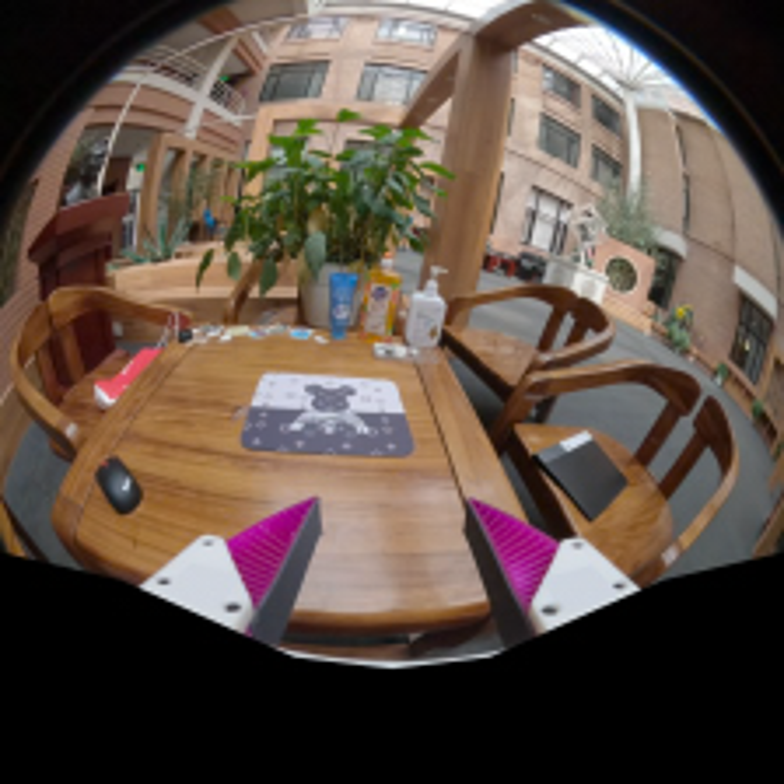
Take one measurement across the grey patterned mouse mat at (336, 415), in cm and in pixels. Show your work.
Actual span ~ 25.0 cm
Opposite edges: (250, 412), (404, 418)
Apparent span = sqrt((404 - 250)**2 + (418 - 412)**2) = 154 px
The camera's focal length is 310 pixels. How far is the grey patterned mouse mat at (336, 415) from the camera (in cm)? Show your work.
Depth = focal length * actual span / apparent span = 310 * 25.0 / 154 = 50.3 cm
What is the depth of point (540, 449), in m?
0.736
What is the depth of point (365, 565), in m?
0.278
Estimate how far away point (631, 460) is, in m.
0.775
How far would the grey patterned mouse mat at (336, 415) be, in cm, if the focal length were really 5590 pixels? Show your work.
Depth = focal length * actual span / apparent span = 5590 * 25.0 / 154 = 907.5 cm
